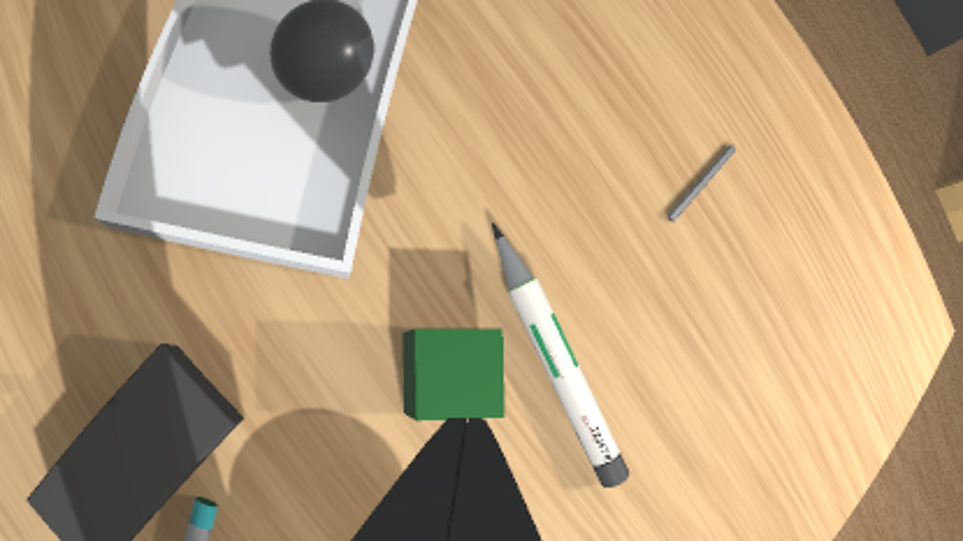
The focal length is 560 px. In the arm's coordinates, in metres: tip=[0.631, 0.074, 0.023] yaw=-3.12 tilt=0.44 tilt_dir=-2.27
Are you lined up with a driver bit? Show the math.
Driver bit: at (701, 184)
Spot straight below the gripper: (434, 411)
Error right in the image ≈ 0.156 m
Error up in the image ≈ 0.121 m
Image right, in the arm's axes = (cos(yaw), sin(yaw)) = (cos(-3.12), sin(-3.12)) = (-1.000, -0.022)
Image up, in the arm's axes = (-sin(yaw), cos(yaw)) = (0.022, -1.000)
Move = error right · image right + error up · image up = 0.156 · (-1.000, -0.022) + 0.121 · (0.022, -1.000) = (-0.153, -0.124) m
Target = tip + move = (0.631, 0.074) + (-0.153, -0.124) = (0.478, -0.050) m
Length of the move = √((-0.153)² + (-0.124)²) = 0.197 m
Lined up (within 0.02 m)? 0.197 ≥ 0.02, so no
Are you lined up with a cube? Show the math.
Cube: at (453, 372)
Spot straight below the gripper: (434, 411)
Error right in the image ≈ 0.007 m
Error up in the image ≈ 0.016 m
Image right, in the arm's axes = (cos(yaw), sin(yaw)) = (cos(-3.12), sin(-3.12)) = (-1.000, -0.022)
Image up, in the arm's axes = (-sin(yaw), cos(yaw)) = (0.022, -1.000)
Move = error right · image right + error up · image up = 0.007 · (-1.000, -0.022) + 0.016 · (0.022, -1.000) = (-0.007, -0.016) m
Target = tip + move = (0.631, 0.074) + (-0.007, -0.016) = (0.624, 0.058) m
Length of the move = √((-0.007)² + (-0.016)²) = 0.017 m
Lined up (within 0.02 m)? 0.017 < 0.02, so yes
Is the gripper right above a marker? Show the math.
Marker: at (562, 368)
Spot straight below the gripper: (434, 411)
Error right in the image ≈ 0.062 m
Error up in the image ≈ 0.018 m
Image right, in the arm's axes = (cos(yaw), sin(yaw)) = (cos(-3.12), sin(-3.12)) = (-1.000, -0.022)
Image up, in the arm's axes = (-sin(yaw), cos(yaw)) = (0.022, -1.000)
Move = error right · image right + error up · image up = 0.062 · (-1.000, -0.022) + 0.018 · (0.022, -1.000) = (-0.062, -0.019) m
Target = tip + move = (0.631, 0.074) + (-0.062, -0.019) = (0.569, 0.055) m
Length of the move = √((-0.062)² + (-0.019)²) = 0.065 m
Lined up (within 0.02 m)? 0.065 ≥ 0.02, so no
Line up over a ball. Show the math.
Ball: at (321, 49)
Spot straight below the gripper: (434, 411)
Error right in the image ≈ -0.055 m
Error up in the image ≈ 0.141 m
Image right, in the arm's axes = (cos(yaw), sin(yaw)) = (cos(-3.12), sin(-3.12)) = (-1.000, -0.022)
Image up, in the arm's axes = (-sin(yaw), cos(yaw)) = (0.022, -1.000)
Move = error right · image right + error up · image up = -0.055 · (-1.000, -0.022) + 0.141 · (0.022, -1.000) = (0.058, -0.140) m
Target = tip + move = (0.631, 0.074) + (0.058, -0.140) = (0.689, -0.066) m
Length of the move = √(0.058² + (-0.140)²) = 0.152 m
Lined up already (within 0.02 m)? 0.152 ≥ 0.02, so no
